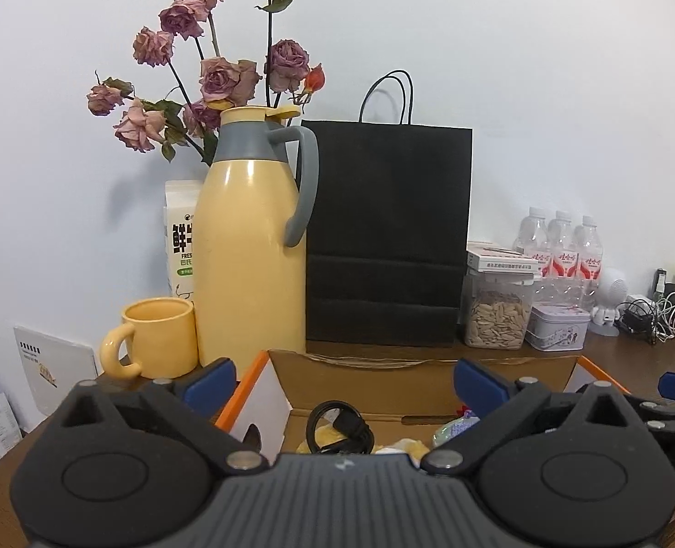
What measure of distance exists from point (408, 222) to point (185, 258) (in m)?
0.316

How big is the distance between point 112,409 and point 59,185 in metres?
0.874

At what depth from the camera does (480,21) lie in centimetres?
47.9

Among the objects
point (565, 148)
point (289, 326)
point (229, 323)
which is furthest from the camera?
point (565, 148)

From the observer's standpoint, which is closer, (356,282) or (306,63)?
(306,63)

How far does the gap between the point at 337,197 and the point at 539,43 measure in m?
0.529

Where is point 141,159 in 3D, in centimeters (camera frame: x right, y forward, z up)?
(-40.4, 59.3, 23.6)

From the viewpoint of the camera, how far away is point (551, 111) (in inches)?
19.93

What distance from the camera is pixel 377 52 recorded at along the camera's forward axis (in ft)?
1.695

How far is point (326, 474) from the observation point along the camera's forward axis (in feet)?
0.182

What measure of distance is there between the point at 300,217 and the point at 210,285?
12.4 centimetres

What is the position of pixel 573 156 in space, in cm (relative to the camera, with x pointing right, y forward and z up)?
(45.6, 52.0, 23.1)

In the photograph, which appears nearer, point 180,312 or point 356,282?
point 180,312

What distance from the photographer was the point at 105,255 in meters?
0.642

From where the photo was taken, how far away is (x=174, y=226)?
1.397 ft

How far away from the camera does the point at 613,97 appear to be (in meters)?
0.474

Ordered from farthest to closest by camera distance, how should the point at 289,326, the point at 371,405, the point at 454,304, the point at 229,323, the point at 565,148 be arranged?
the point at 565,148, the point at 454,304, the point at 289,326, the point at 229,323, the point at 371,405

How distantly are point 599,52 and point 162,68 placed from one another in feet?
3.056

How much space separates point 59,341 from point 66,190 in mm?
409

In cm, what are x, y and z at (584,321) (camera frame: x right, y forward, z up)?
(40.8, 45.6, -7.9)

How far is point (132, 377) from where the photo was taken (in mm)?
337

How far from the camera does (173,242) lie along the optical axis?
0.429 m

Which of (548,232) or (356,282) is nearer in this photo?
(356,282)
